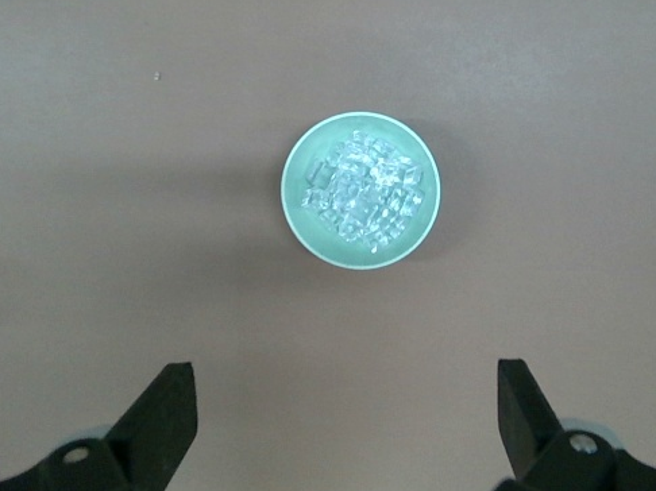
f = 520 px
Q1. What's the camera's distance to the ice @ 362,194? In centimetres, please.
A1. About 47.0 centimeters.

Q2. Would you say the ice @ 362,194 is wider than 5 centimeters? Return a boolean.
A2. True

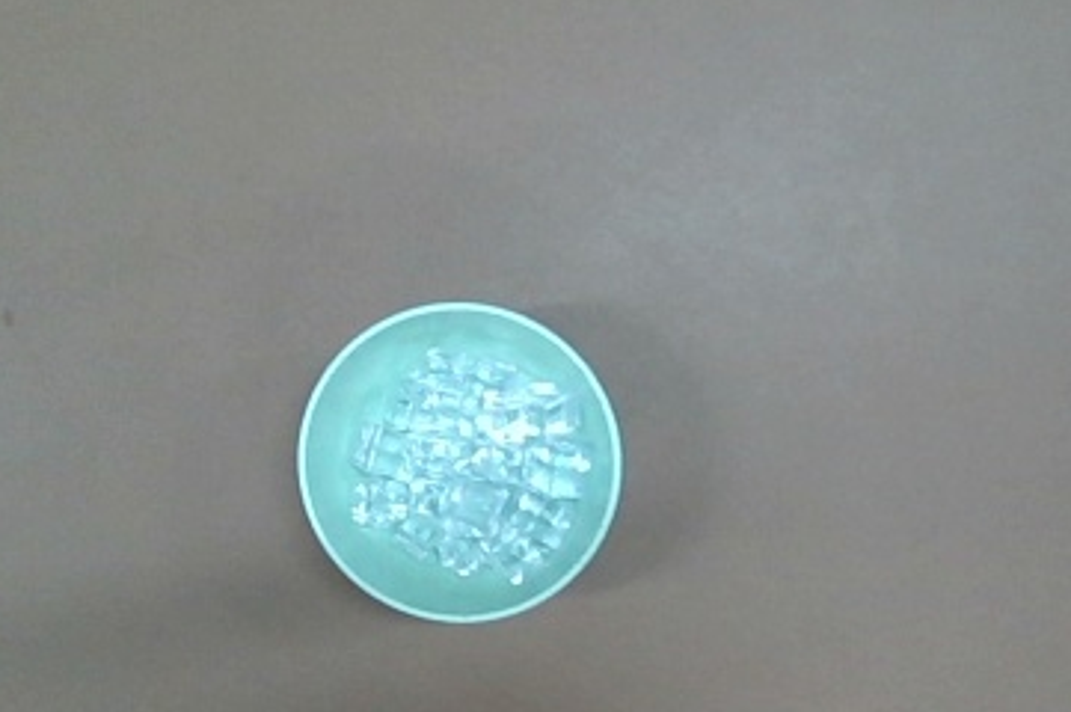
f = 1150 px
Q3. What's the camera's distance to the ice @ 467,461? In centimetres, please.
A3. About 50.7 centimeters.

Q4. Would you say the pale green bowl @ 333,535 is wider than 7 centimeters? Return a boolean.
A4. True

